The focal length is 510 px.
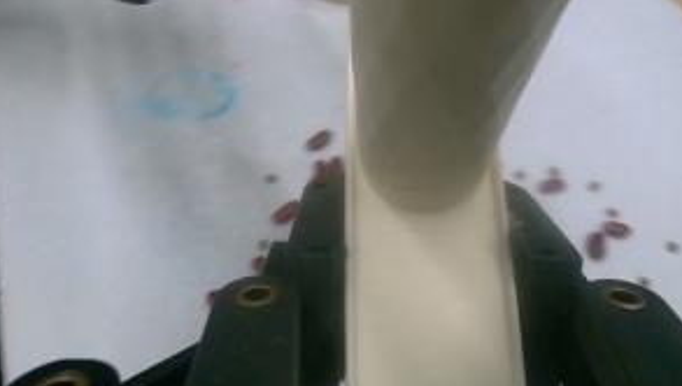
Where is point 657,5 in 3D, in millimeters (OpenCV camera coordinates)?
(258, -153, 397)

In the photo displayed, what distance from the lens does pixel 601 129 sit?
1.003 feet

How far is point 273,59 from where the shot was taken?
12.77 inches

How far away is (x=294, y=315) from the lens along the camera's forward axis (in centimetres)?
6.8

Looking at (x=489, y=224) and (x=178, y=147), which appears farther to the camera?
(x=178, y=147)

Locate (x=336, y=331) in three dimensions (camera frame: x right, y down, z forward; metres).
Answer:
(-0.001, 0.022, 0.079)

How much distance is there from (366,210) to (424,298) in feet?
0.064

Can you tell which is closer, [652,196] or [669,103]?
[652,196]

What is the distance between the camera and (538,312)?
7.7 centimetres

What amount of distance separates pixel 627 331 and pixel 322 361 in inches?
1.71

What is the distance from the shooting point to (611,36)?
0.367 meters

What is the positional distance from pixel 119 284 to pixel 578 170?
0.246m

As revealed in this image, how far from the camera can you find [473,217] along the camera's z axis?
0.089m

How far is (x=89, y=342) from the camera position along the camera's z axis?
211 millimetres

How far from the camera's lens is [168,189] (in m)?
0.259

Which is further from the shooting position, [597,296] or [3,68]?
[3,68]

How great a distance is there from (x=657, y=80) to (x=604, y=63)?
38 mm
